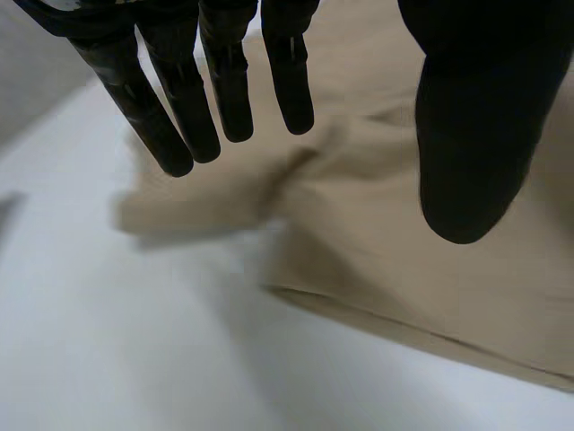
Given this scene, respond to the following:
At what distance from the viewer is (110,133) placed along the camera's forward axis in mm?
486

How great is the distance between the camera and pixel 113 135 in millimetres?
480

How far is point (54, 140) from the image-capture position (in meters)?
0.531

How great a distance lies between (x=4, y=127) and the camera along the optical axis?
1.824 ft

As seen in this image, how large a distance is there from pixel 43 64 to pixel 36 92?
47 millimetres

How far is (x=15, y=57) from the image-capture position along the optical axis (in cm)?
53.1

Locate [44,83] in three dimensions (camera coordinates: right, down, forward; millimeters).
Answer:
(-395, -218, 566)

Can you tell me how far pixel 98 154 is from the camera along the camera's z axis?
1.526 feet

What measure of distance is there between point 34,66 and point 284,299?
1.912ft

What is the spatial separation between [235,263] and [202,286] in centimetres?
3.1

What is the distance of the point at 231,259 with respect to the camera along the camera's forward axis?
274mm

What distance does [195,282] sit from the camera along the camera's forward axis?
0.273 meters

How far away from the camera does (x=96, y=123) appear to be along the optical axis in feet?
1.705

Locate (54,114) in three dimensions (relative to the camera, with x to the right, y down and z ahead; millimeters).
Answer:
(-391, -174, 585)

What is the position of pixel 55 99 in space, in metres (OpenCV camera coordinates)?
(-0.390, -0.200, 0.584)
